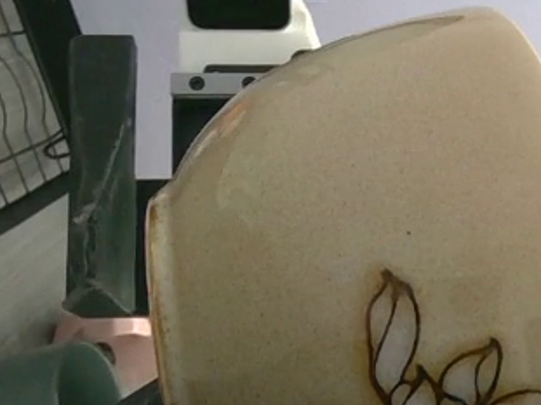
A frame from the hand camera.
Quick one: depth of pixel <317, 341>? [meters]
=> About 0.101 m.
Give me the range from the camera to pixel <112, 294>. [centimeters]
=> That's 21.5 cm.
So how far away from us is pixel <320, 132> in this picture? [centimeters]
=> 10.5 cm.
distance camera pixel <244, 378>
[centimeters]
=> It's about 10.6 cm away.
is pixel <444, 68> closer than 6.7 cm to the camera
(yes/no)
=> No.
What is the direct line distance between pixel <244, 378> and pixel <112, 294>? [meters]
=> 0.116 m or so.
